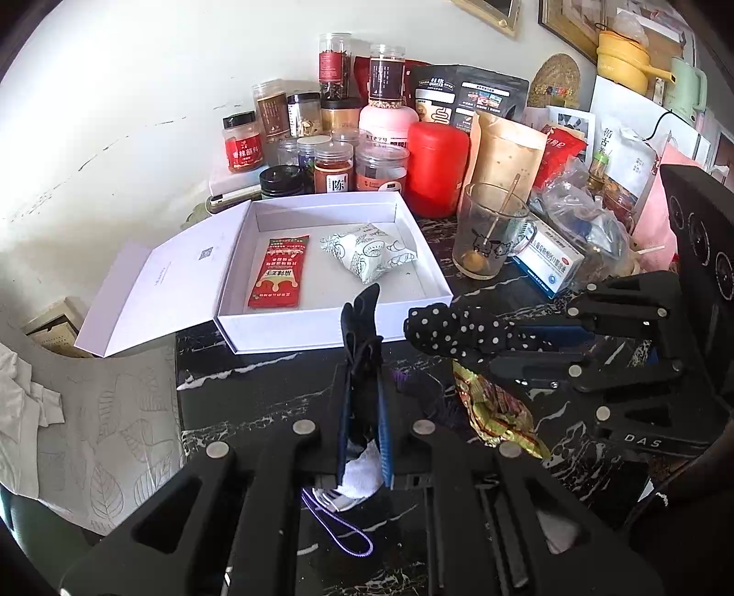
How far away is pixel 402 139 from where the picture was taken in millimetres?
433

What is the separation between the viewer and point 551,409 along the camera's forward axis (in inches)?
9.32

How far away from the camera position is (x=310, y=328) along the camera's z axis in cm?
26.4

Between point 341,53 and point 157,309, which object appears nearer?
point 157,309

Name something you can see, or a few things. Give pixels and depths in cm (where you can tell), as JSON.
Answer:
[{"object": "white printed packet", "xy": [369, 251], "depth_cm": 32.0}, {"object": "dark marble table", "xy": [257, 399], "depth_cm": 24.5}, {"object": "glass mug", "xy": [491, 229]}, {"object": "plain black cloth bow", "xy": [436, 399], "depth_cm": 25.2}, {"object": "open white box", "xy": [321, 330], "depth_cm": 26.8}, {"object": "red canister", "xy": [436, 170], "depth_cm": 40.6}]

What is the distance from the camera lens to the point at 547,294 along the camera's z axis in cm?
35.5

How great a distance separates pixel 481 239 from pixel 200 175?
1.721 ft

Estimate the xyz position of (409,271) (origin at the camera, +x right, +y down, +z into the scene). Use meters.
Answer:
(0.062, -0.032, 0.368)

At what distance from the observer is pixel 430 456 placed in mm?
69

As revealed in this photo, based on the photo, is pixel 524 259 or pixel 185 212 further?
pixel 185 212

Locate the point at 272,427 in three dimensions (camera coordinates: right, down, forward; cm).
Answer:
(-8.3, 12.0, 22.7)

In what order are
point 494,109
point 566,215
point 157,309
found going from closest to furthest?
point 157,309, point 566,215, point 494,109

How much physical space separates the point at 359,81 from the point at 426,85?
0.423ft

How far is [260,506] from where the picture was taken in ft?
0.15

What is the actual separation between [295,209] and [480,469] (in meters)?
0.41

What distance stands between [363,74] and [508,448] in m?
0.59

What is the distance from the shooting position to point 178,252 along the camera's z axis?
34.7cm

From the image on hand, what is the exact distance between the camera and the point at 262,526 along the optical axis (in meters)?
0.04
